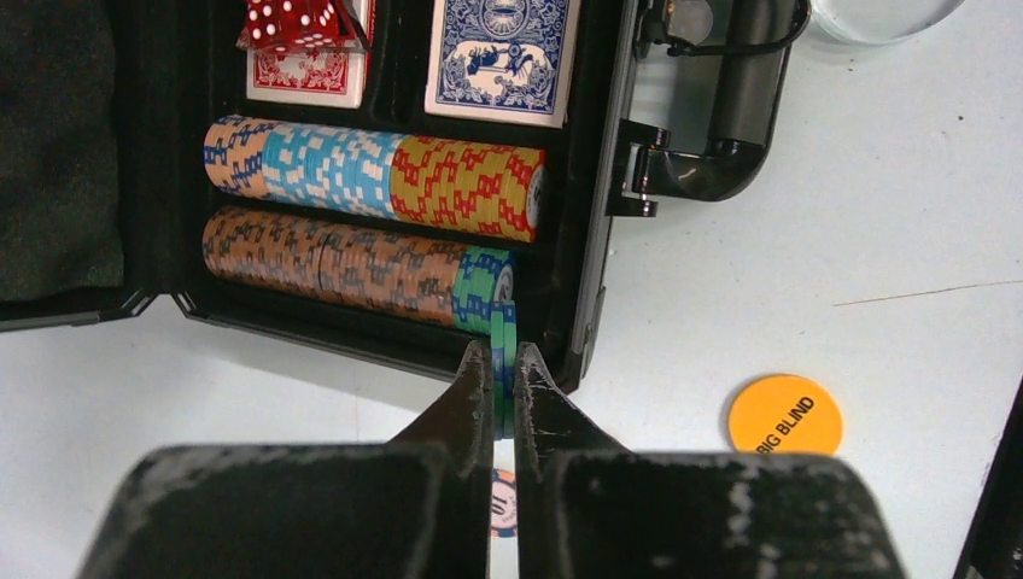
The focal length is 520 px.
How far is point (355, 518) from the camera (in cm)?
3.2
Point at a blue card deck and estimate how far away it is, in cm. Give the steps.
Pixel: (502, 42)
Edges: (431, 50), (570, 64)
Span in the image = √((570 − 431)² + (64 − 50)²) = 140 px
True span ≈ 6.3 cm
Distance = focal length × true span / span in the image = 520 × 6.3 / 140 = 23.4 cm
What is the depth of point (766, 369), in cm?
23.7
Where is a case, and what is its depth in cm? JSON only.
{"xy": [179, 57], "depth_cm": 24.1}
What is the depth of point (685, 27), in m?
0.201
